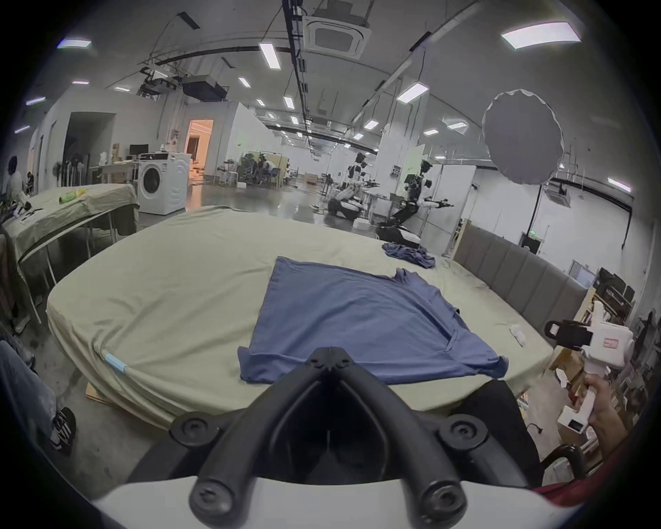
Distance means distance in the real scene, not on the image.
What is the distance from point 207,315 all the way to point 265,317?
12.1 cm

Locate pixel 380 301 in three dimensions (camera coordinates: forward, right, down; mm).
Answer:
(555, 148, 108)

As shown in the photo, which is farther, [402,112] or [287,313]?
[402,112]

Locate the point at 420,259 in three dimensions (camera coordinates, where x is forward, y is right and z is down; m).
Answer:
(1.044, 0.513, -0.033)

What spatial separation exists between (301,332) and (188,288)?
0.949 feet

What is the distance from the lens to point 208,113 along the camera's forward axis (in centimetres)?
473.8

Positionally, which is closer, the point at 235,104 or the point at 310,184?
the point at 235,104

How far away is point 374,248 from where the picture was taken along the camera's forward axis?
3.608 ft

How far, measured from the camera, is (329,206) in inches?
170.63

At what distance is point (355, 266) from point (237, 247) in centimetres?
45.6

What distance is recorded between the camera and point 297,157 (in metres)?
7.074

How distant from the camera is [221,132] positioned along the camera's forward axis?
5.185 metres

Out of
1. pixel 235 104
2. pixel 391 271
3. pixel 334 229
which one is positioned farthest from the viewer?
pixel 235 104

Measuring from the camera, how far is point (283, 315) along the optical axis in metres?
0.401

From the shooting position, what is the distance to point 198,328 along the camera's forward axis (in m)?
0.297

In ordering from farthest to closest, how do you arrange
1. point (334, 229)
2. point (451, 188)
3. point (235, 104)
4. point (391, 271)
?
1. point (235, 104)
2. point (451, 188)
3. point (334, 229)
4. point (391, 271)

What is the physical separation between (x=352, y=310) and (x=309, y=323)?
131mm

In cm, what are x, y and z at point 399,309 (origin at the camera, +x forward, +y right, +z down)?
(54.1, 20.1, 12.8)

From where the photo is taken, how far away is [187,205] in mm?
2656

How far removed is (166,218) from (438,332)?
290.2 centimetres

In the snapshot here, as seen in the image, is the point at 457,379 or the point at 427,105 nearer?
the point at 457,379

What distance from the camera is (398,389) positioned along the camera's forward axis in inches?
11.54

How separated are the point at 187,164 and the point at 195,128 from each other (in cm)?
574.6
